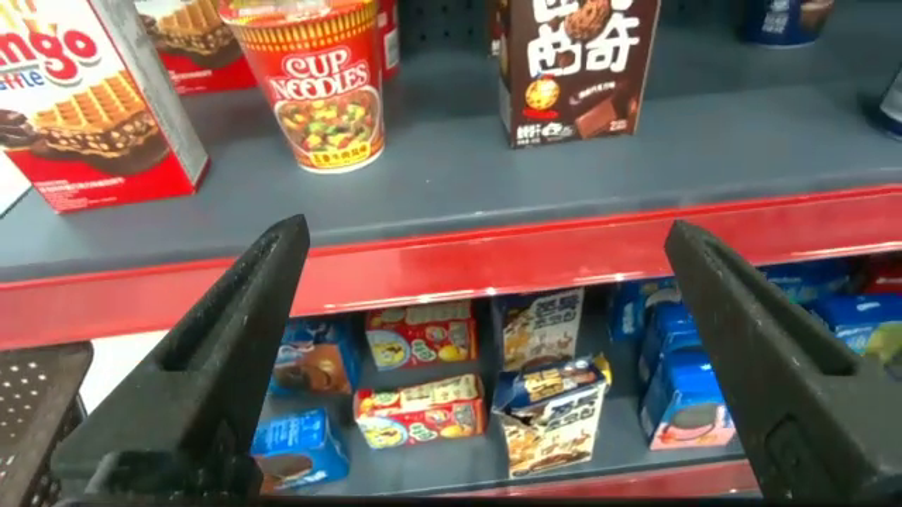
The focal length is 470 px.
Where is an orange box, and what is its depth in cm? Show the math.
Location: (415, 414)
Edges: (356, 421), (483, 403)
Span in the image = sqrt((483 - 356)^2 + (421 - 403)^2) = 128 px
True span ≈ 15.7 cm
Depth = focal length * true span / span in the image = 470 * 15.7 / 128 = 57.6 cm
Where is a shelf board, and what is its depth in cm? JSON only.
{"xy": [756, 157], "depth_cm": 30.4}
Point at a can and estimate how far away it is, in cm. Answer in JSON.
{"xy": [784, 23], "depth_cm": 41.2}
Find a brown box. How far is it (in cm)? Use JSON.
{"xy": [574, 55], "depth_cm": 28.9}
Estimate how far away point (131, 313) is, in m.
0.279
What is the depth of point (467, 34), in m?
0.477
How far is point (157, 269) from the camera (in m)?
0.271
